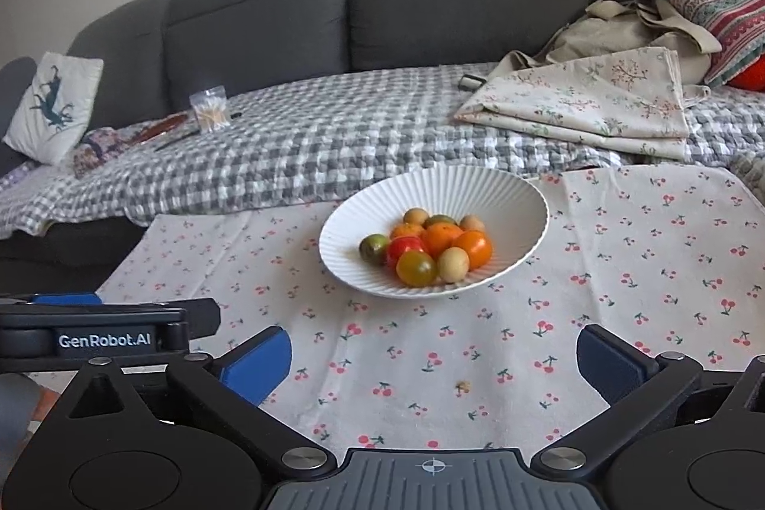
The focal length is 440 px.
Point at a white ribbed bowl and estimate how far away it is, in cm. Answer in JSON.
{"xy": [511, 207], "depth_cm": 42.9}
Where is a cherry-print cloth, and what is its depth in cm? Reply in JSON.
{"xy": [669, 256], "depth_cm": 36.0}
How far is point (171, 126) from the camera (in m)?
0.955
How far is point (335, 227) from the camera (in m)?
0.428
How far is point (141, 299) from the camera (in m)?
0.426
